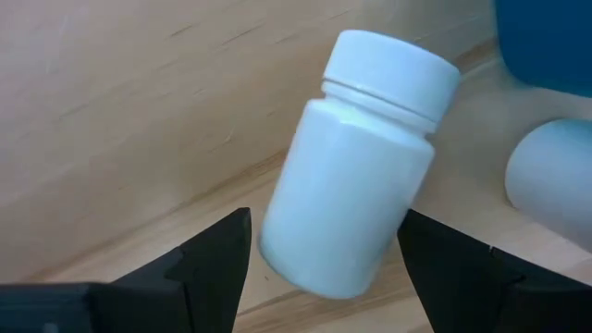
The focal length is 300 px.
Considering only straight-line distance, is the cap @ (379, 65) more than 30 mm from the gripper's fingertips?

Yep

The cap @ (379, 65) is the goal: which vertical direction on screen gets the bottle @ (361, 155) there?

Up

